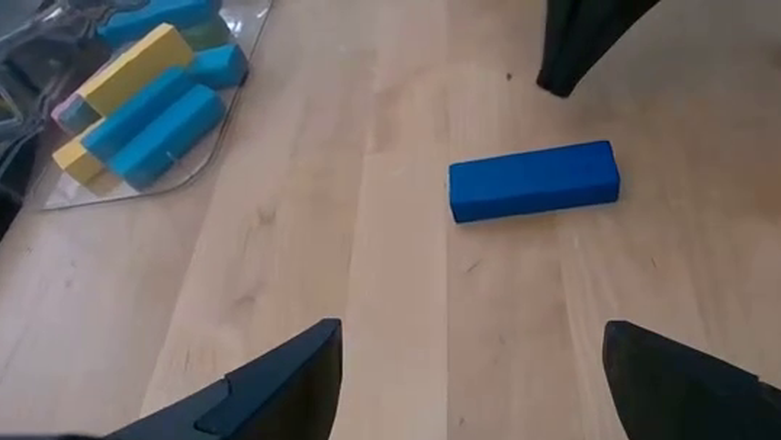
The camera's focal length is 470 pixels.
Operator: If grasping right here misses the long blue block at (105, 140), should the retry be further to the right or left in the camera view?
Robot: Left
Operator: A scan reads the image's pixels row by row starting from the bottom. Which does it reach first, the small yellow block at (160, 51) or the long blue block at (105, 140)?
Robot: The long blue block
Operator: Would shifting the gripper to the left, as the camera sees it, shrink its sideways misalignment with the small yellow block at (160, 51)?
Robot: Yes
